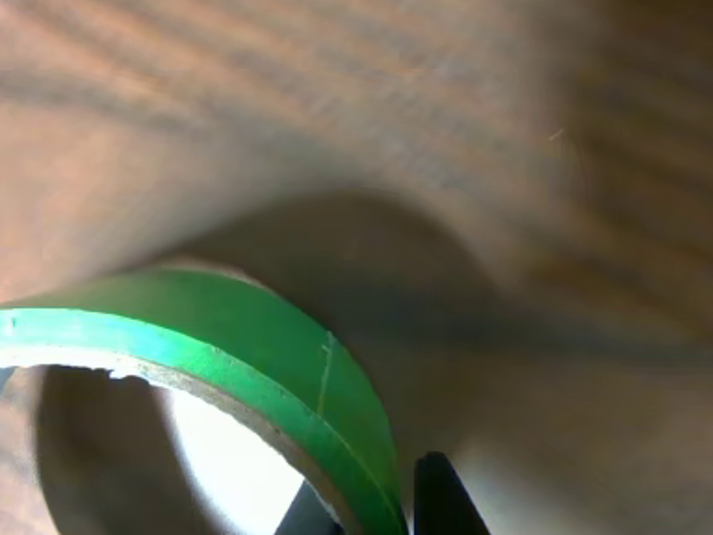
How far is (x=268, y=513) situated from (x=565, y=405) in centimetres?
6.6

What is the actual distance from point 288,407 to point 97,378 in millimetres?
81

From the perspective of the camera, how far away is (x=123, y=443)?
13.3 centimetres

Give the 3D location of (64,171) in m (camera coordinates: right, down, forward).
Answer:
(-0.062, -0.020, 0.132)

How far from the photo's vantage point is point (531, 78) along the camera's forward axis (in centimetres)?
11.2

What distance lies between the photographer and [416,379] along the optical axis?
0.119m

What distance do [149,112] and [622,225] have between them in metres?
0.097

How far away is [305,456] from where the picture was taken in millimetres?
69

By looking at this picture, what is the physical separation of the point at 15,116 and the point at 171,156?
0.037 metres

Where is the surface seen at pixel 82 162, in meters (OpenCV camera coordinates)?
(-0.058, -0.022, 0.131)

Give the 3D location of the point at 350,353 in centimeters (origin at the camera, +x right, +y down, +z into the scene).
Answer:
(-0.1, 1.7, 12.2)

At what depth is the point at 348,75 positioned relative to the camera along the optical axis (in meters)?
0.119

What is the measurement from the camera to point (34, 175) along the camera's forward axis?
0.134 meters

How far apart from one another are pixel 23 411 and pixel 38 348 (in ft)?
0.274

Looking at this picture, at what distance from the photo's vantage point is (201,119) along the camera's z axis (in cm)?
12.6

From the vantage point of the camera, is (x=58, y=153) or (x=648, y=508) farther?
(x=58, y=153)

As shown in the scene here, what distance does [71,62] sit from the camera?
13.1 cm

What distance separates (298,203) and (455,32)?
1.77 inches

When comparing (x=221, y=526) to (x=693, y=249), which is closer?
(x=693, y=249)

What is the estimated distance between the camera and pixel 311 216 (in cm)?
12.2

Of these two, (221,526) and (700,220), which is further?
(221,526)
